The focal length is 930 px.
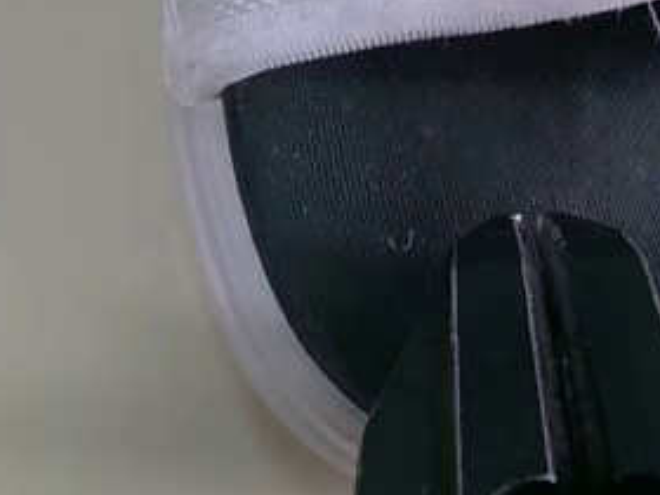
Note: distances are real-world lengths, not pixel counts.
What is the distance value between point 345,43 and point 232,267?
1.13 inches

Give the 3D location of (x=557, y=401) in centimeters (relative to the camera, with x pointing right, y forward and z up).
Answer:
(1.6, 6.6, -1.1)

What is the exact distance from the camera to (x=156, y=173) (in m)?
0.136

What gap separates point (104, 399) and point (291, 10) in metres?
0.055

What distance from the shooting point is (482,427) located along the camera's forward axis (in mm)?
63

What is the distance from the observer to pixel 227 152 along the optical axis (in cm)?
11.1

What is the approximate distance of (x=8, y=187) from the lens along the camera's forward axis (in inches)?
5.20

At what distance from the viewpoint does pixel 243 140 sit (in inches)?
4.32

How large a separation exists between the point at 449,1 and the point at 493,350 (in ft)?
0.137

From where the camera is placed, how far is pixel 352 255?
0.347 feet

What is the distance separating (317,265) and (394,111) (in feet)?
0.071

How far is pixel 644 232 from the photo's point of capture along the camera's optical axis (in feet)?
0.363

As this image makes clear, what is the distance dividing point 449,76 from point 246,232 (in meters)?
0.032

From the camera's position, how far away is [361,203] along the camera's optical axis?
108 millimetres

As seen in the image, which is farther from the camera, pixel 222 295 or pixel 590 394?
pixel 222 295

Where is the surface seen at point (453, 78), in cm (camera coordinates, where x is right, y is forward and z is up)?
(1.6, 11.4, 2.1)

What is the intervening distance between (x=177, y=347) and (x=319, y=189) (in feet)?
0.104

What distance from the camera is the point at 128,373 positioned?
4.83 inches

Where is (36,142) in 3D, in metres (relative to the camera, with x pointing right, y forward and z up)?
(-0.041, 0.135, 0.015)
